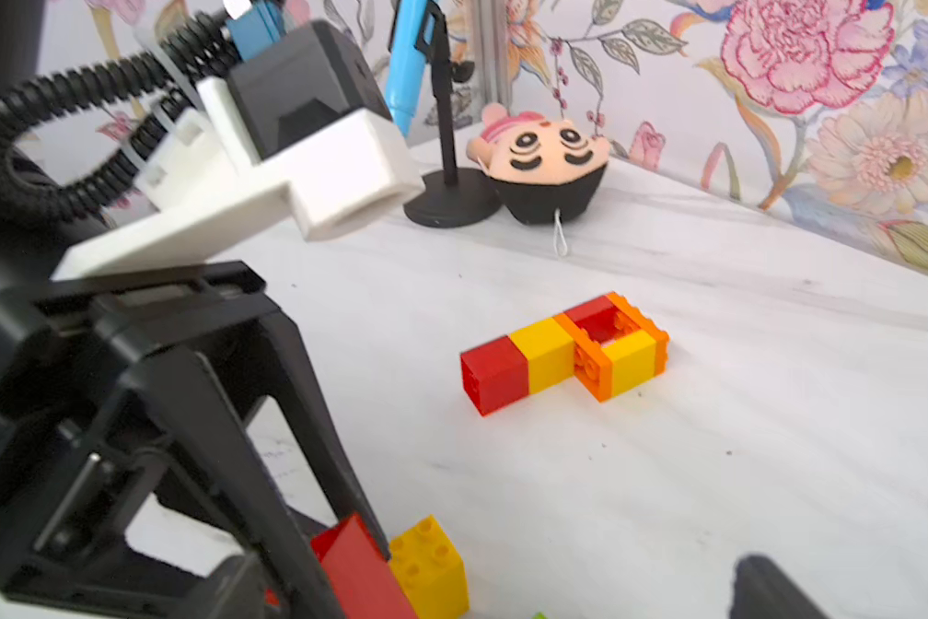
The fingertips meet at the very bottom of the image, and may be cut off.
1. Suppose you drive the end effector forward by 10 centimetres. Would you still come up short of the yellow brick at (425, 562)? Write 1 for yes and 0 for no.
1
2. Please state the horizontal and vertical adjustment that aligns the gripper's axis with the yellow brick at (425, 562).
left by 3.5 centimetres, down by 17.5 centimetres
